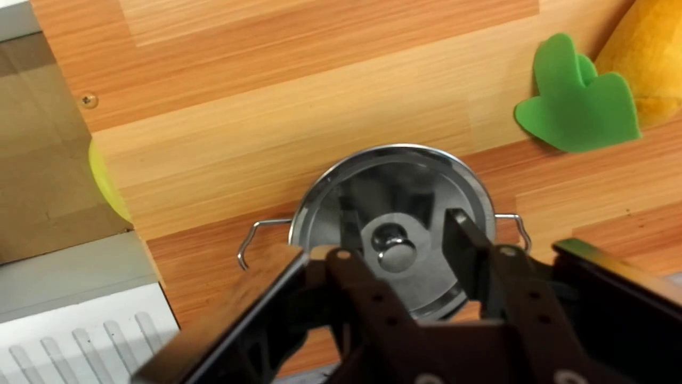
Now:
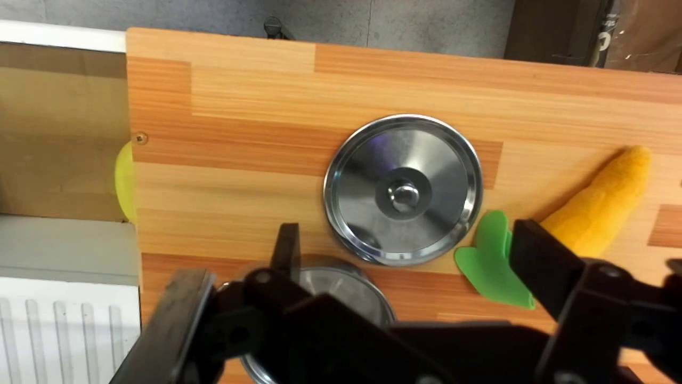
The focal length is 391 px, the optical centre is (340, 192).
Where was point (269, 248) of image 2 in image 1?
[291, 185]
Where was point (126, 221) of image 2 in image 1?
[130, 228]
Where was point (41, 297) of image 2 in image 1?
[55, 331]
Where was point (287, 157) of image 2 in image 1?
[271, 60]
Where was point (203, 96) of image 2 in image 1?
[140, 17]
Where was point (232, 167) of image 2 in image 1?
[210, 97]
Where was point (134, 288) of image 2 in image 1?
[154, 285]
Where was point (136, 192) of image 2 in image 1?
[110, 169]
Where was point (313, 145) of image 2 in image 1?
[298, 34]
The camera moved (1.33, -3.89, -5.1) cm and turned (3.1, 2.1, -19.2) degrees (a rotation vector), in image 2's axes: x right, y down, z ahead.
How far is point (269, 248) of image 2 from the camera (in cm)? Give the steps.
Match in image 1: (291, 185)
Lens distortion: small
Without the rotation = (291, 185) rotated by (-3.1, -2.1, 19.2) degrees = (278, 188)
Parallax in y = 188 - 248 = -60 px
Pixels from centre = 188 - 192 = -4 px
Depth = (focal length × move down - pixels from centre × move ahead) / parallax = (391 × (-3.89) - (-4) × (-5.1)) / (-60) = (-1520.99 - 20.4) / (-60) = -1541.39 / (-60) = 25.7 cm
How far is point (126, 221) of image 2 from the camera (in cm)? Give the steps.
Match in image 1: (130, 228)
Lens distortion: small
Without the rotation = (130, 228) rotated by (-3.1, -2.1, 19.2) degrees = (107, 175)
Parallax in y = 175 - 221 = -46 px
Pixels from centre = 175 - 192 = -17 px
Depth = (focal length × move down - pixels from centre × move ahead) / parallax = (391 × (-3.89) - (-17) × (-5.1)) / (-46) = (-1520.99 - 86.7) / (-46) = -1607.69 / (-46) = 34.9 cm
